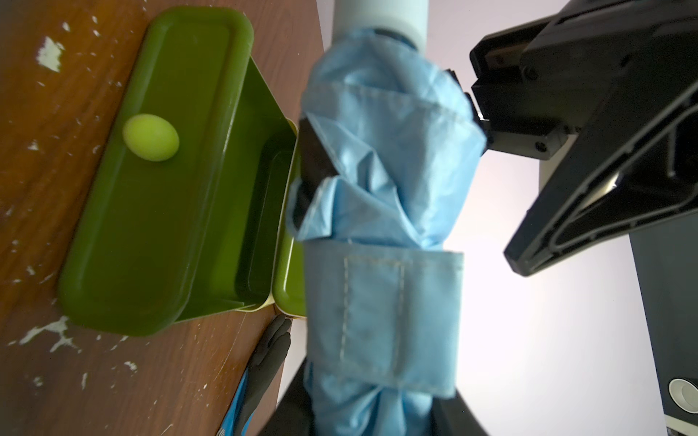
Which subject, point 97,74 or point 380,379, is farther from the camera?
point 97,74

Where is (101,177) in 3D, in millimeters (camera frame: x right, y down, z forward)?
(-155, -24, 148)

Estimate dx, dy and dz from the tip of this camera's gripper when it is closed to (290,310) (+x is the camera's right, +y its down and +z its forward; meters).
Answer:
(-0.072, 0.038, 0.161)

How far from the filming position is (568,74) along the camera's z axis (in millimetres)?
106

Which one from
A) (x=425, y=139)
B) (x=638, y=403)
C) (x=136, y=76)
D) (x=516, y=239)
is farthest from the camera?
(x=638, y=403)

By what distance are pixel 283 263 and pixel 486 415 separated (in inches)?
24.87

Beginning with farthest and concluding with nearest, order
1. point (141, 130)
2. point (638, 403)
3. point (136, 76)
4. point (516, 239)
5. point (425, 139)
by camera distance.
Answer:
1. point (638, 403)
2. point (136, 76)
3. point (141, 130)
4. point (516, 239)
5. point (425, 139)

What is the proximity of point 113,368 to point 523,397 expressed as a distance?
766mm

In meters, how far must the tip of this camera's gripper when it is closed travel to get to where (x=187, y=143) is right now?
0.153

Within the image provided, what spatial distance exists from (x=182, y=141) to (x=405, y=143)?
15.4 centimetres

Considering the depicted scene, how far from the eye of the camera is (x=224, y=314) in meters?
0.324

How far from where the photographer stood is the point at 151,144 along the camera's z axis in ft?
0.457

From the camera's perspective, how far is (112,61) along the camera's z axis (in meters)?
0.157

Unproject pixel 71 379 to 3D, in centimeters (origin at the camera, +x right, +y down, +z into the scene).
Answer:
(-18.0, 9.3, 15.3)

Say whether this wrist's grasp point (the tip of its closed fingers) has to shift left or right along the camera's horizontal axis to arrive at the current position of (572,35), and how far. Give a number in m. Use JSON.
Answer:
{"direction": "right", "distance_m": 0.088}

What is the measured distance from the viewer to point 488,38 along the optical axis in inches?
5.81

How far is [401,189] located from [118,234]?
17.1 centimetres

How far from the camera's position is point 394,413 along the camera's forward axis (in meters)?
0.057

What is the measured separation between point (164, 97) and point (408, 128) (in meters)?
0.178

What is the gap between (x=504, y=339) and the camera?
62.4cm

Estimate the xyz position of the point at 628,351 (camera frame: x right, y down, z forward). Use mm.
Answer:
(665, 304, 599)

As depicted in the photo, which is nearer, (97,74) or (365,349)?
(365,349)

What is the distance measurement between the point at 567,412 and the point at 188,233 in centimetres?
84.2

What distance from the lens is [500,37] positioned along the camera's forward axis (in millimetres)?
144

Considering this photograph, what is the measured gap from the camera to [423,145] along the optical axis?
2.38 inches

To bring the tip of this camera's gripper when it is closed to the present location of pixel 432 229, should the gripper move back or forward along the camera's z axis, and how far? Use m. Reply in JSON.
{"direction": "back", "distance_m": 0.030}

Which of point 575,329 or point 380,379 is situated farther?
point 575,329
